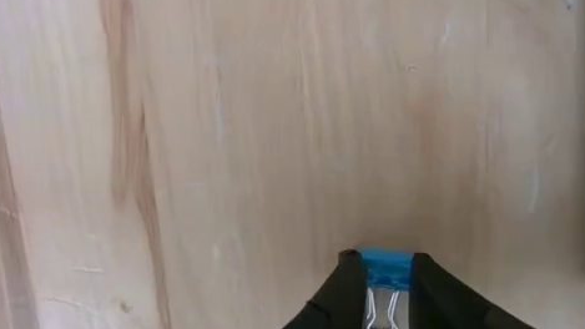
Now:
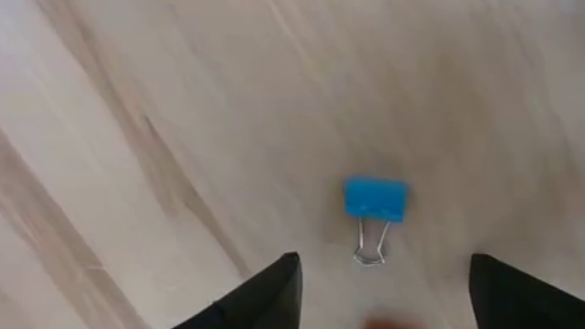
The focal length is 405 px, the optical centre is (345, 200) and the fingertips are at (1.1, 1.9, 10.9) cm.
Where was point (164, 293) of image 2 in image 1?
[70, 270]
